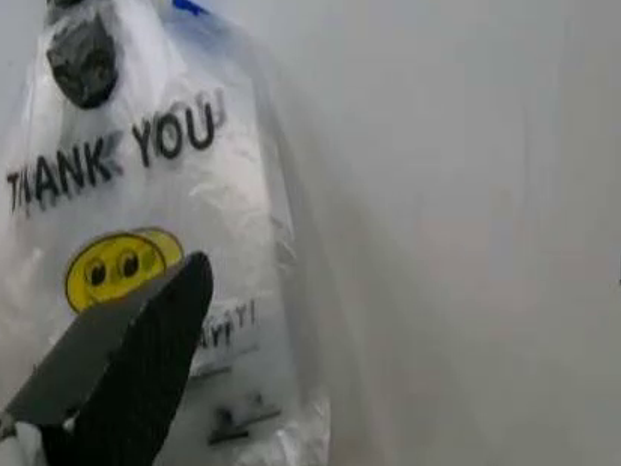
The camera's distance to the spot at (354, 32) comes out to 455 millimeters.
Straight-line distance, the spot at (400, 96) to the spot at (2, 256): 407 millimeters.
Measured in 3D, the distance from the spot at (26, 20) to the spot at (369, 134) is 368 millimeters.
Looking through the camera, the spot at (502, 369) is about 465 millimeters away.
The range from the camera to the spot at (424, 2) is 436 millimeters.
